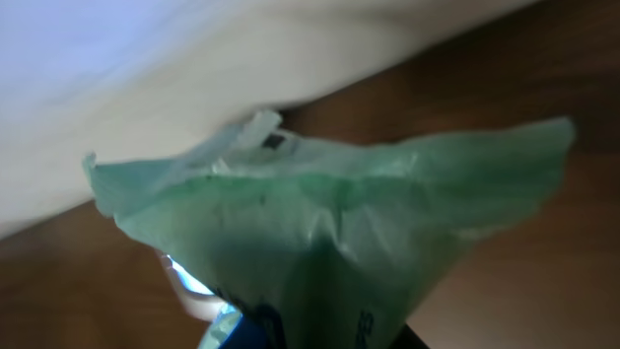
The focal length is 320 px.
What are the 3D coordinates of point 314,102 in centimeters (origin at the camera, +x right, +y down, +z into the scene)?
(0.4, -6.2, 27.6)

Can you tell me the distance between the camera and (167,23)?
0.473ft

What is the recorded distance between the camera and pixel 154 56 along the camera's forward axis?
16.6 centimetres

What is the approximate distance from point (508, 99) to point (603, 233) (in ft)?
0.311

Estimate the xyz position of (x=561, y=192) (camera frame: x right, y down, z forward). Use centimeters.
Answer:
(15.1, 1.1, 19.0)

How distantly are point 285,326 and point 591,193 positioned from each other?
8.22 inches

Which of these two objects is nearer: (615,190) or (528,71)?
(615,190)

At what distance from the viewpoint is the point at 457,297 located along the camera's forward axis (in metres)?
0.209

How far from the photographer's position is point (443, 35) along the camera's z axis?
0.224 m

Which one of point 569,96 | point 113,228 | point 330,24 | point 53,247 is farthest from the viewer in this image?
point 53,247

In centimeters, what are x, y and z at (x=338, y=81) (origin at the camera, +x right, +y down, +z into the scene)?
(2.2, -7.2, 24.7)

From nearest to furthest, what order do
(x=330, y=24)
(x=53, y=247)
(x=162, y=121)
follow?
(x=330, y=24)
(x=162, y=121)
(x=53, y=247)

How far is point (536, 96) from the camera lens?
202 mm

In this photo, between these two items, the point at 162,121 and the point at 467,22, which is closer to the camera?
the point at 467,22

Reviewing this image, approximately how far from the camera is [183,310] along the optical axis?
0.316m

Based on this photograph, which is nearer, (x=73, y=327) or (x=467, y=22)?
(x=467, y=22)

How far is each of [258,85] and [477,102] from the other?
0.151m

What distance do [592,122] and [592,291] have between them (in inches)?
3.82

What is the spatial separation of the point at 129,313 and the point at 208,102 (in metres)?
0.274

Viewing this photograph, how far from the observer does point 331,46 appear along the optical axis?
19.6 centimetres

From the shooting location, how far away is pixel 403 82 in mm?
243

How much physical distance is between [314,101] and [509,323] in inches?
8.30

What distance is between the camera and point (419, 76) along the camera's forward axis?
0.238 metres
